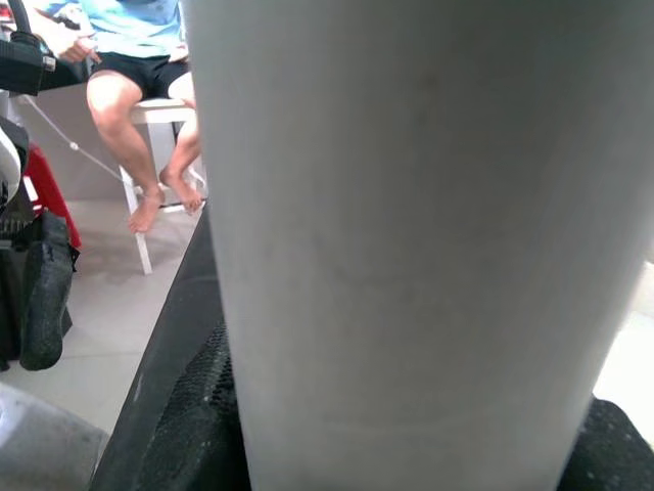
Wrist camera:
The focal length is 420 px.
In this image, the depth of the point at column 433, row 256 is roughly 0.05 m.
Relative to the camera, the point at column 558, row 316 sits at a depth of 0.05 m.
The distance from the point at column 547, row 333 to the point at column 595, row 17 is 0.04 m.
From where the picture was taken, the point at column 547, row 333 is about 0.05 m away.
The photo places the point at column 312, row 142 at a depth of 0.04 m.
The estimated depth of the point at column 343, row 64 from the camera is 0.04 m.
